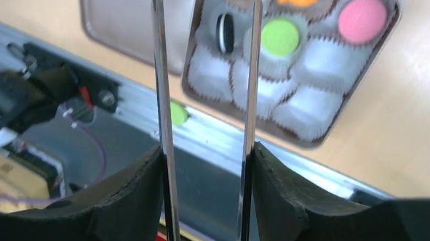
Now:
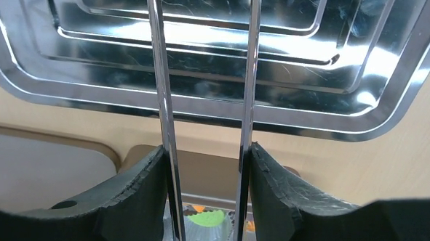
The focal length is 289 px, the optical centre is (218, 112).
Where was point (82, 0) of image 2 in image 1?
out of view
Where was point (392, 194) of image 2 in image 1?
out of view
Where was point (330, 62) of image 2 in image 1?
out of view
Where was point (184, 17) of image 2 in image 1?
out of view
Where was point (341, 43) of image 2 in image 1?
out of view
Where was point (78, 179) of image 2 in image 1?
out of view
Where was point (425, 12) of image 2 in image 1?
out of view
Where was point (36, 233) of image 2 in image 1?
on the gripper
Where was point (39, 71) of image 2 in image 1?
out of view
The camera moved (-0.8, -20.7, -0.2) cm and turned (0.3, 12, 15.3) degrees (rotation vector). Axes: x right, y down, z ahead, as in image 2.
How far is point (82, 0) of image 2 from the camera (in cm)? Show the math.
Match in image 1: out of view, so can't triangulate
Depth ≈ 21.0 cm
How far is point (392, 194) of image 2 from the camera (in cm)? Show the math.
Match in image 1: out of view, so can't triangulate
Depth ≈ 30.2 cm
